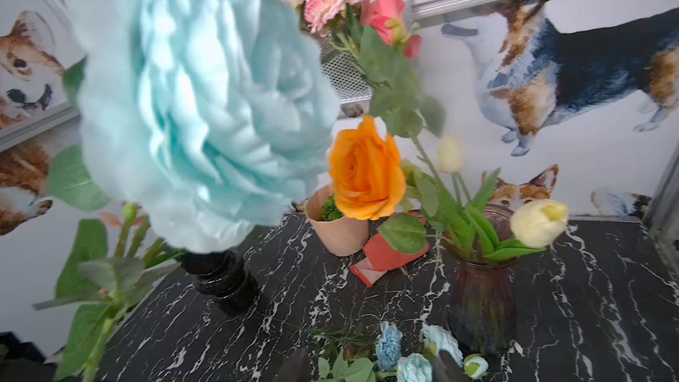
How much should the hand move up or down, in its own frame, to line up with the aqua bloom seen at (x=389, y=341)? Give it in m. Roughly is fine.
The gripper's vertical error to the aqua bloom seen at (x=389, y=341), expressed in its own frame, is 0.29 m down.
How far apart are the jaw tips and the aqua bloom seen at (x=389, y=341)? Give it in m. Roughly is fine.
The separation between the fingertips and the aqua bloom seen at (x=389, y=341) measures 0.38 m.
